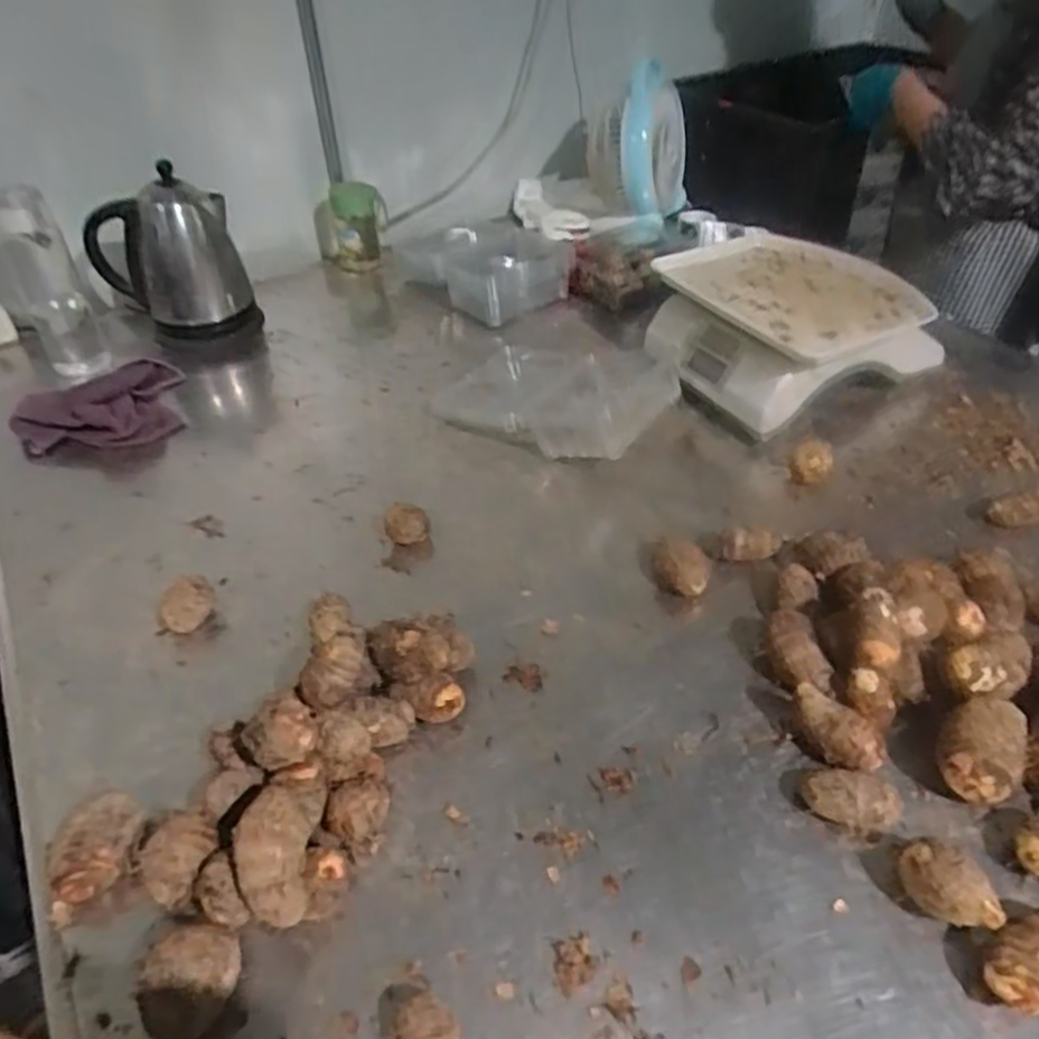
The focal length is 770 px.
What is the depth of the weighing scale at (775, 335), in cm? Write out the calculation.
Opposite edges: (644, 346), (942, 346)
Physical size ≈ 37.7 cm
Size in pixels = 942 − 644 = 298 px
Depth = focal length × physical size ÷ size in pixels = 770 × 37.7 ÷ 298 = 97.4 cm
